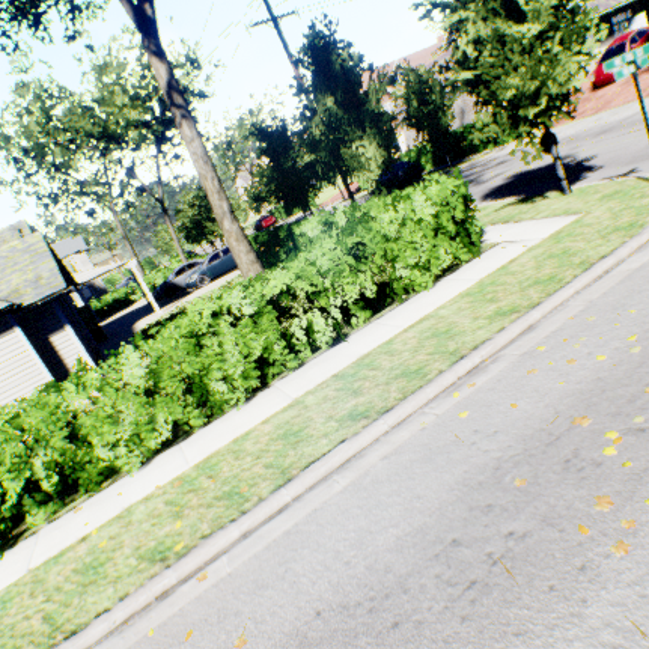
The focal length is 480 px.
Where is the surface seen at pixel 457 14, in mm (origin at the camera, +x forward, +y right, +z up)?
(10194, 2895, 6766)

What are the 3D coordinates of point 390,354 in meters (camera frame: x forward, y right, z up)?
(7.36, 1.02, -0.45)

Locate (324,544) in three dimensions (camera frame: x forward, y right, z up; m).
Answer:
(4.44, 0.01, -1.98)

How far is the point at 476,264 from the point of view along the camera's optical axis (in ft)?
31.3

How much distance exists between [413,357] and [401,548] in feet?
10.8

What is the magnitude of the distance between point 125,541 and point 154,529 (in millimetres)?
385

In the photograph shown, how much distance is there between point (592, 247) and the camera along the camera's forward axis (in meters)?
7.63

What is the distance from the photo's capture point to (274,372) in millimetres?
8586

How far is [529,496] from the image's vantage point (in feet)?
12.7

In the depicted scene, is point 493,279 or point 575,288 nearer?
point 575,288

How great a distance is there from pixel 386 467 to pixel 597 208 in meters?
7.43

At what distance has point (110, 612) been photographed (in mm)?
4762

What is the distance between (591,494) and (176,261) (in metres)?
51.0

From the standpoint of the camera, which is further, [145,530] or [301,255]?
[301,255]

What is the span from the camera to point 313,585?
13.3 ft

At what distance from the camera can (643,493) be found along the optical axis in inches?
134

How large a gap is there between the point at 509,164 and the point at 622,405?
18584 millimetres

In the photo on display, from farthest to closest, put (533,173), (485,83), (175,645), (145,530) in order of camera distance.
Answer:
1. (533,173)
2. (485,83)
3. (145,530)
4. (175,645)

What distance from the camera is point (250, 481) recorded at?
581cm

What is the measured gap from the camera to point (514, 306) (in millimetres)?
6941

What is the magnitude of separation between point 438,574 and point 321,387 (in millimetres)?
3993

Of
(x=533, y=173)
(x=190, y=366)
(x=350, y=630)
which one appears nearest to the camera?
(x=350, y=630)

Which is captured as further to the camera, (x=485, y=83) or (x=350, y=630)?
(x=485, y=83)
